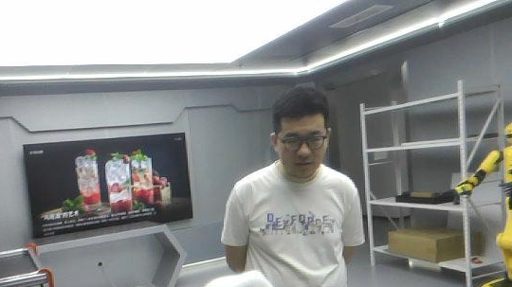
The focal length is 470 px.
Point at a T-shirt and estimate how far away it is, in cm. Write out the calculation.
Pixel: (296, 227)
Opposite edges: (223, 228), (342, 251)
Span in the image = sqrt((342 - 223)^2 + (251 - 228)^2) = 121 px
True span: about 39.6 cm
Distance from the camera = focal length * true span / span in the image = 470 * 39.6 / 121 = 153.8 cm
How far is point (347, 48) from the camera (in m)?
5.052
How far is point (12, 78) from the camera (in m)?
4.275
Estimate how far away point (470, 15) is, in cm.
405.2
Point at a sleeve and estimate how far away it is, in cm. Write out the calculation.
Pixel: (234, 234)
Opposite edges: (233, 246), (239, 199)
Span in the image = sqrt((239 - 233)^2 + (246 - 199)^2) = 47 px
True span: about 16.3 cm
Distance from the camera = focal length * true span / span in the image = 470 * 16.3 / 47 = 163.0 cm
